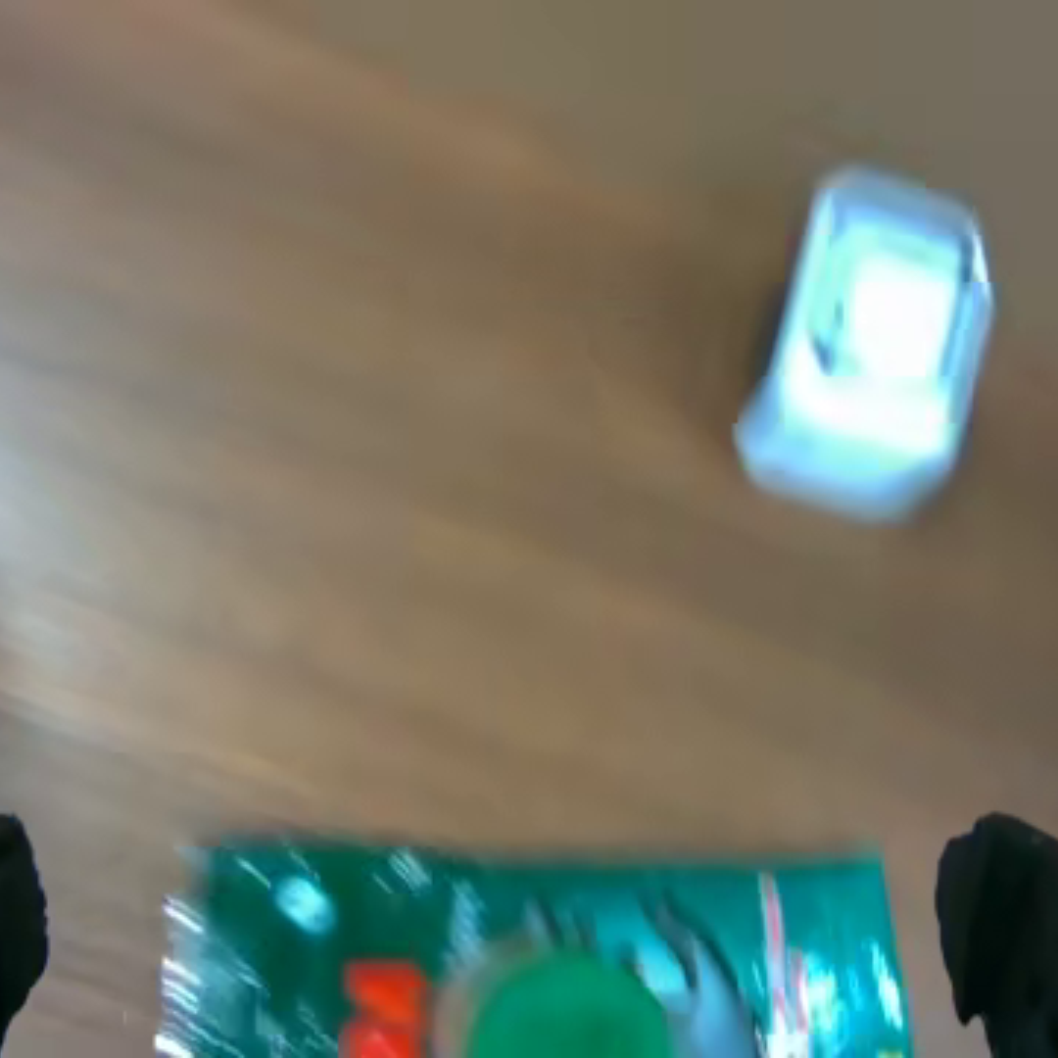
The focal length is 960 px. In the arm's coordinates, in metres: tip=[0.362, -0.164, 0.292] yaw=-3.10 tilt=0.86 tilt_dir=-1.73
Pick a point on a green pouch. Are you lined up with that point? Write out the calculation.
Green pouch: pixel (357, 950)
Going straight down, the gripper lands at: (332, 898)
Error right in the picture: about 0.010 m
Error up in the picture: about -0.018 m
Picture right, in the arm's axes = (cos(yaw), sin(yaw)) = (cos(-3.10), sin(-3.10)) = (-0.999, -0.042)
Picture up, in the arm's axes = (-sin(yaw), cos(yaw)) = (0.042, -0.999)
Move = error right * picture right + error up * picture up = 0.010 * (-0.999, -0.042) + (-0.018) * (0.042, -0.999) = (-0.011, 0.018) m
Goal = tip + move = (0.362, -0.164) + (-0.011, 0.018) = (0.351, -0.146) m
Length of the move = sqrt((-0.011)^2 + 0.018^2) = 0.021 m
Lined up (within 0.02 m)? 0.021 >= 0.02, so no
